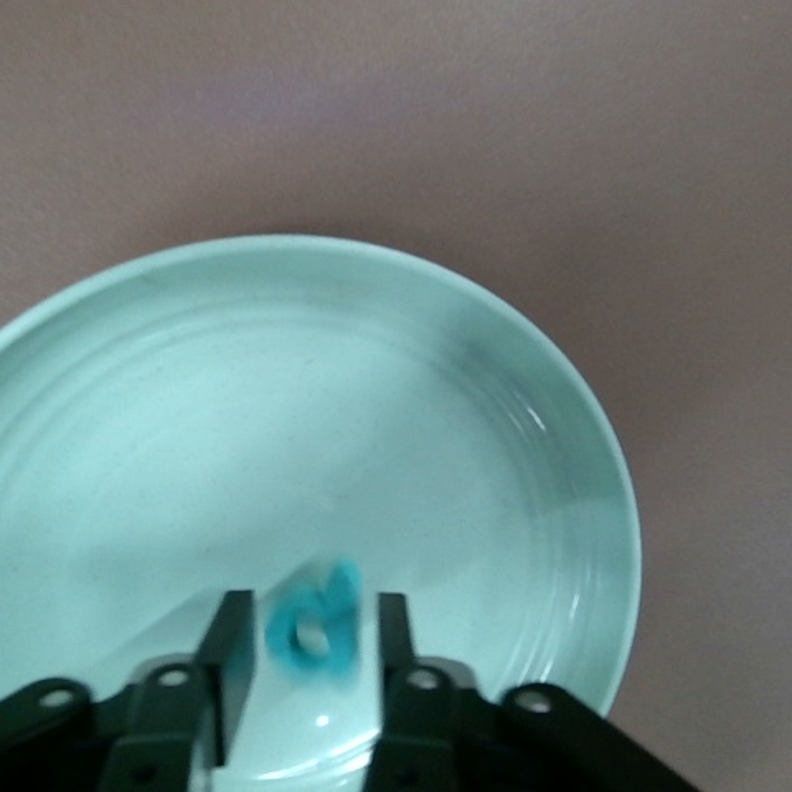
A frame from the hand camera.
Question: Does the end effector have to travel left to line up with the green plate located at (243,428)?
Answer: Yes

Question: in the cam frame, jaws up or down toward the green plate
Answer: Up

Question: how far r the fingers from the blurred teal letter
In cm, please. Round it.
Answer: 1 centimeter

